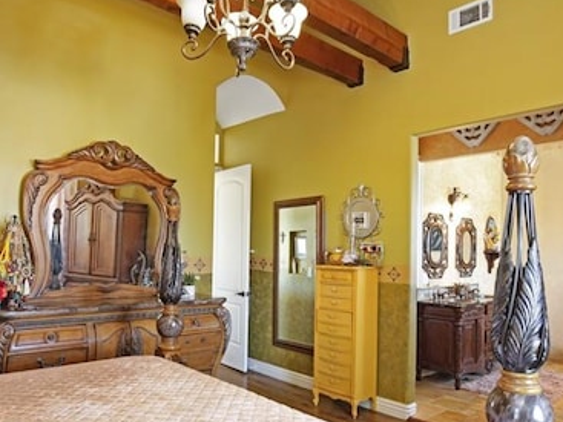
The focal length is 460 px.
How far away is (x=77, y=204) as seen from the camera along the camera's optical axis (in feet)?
11.2

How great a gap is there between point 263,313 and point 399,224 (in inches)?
78.0

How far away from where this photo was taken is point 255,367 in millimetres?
5096

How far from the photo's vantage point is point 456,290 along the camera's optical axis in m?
5.39

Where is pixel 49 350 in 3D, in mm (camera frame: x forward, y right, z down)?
(2830, -1490, 896)

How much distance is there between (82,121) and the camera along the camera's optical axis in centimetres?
353

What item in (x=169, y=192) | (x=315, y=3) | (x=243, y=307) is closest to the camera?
(x=315, y=3)

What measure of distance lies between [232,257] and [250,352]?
1113mm

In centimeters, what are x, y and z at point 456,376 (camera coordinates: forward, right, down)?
(460, 174, 166)

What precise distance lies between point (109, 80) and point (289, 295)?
269 cm

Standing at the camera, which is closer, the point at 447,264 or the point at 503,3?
the point at 503,3

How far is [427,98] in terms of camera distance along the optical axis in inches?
150

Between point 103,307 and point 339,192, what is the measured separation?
2343 mm

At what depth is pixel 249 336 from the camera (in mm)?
5183

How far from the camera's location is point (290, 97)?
5.04 meters

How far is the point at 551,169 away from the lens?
6.41 metres

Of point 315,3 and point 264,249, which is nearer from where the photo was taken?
point 315,3

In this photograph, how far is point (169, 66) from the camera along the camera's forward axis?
408 centimetres

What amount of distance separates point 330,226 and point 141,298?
6.16 feet

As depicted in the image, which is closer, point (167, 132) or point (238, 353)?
point (167, 132)

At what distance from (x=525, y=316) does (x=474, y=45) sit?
9.35 feet

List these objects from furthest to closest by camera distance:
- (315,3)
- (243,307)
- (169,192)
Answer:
(243,307)
(169,192)
(315,3)

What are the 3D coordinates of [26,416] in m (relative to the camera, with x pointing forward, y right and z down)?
(1.40, -0.82, 0.66)
